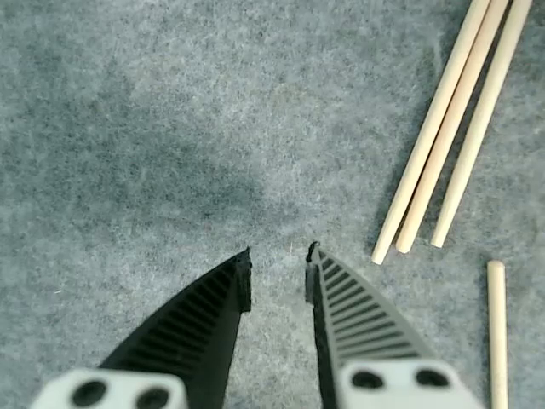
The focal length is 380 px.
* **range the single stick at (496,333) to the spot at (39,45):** 21.1 cm.
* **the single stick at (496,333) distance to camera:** 14.8 cm.
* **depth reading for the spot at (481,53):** 13.6 cm.
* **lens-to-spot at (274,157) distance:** 15.0 cm.
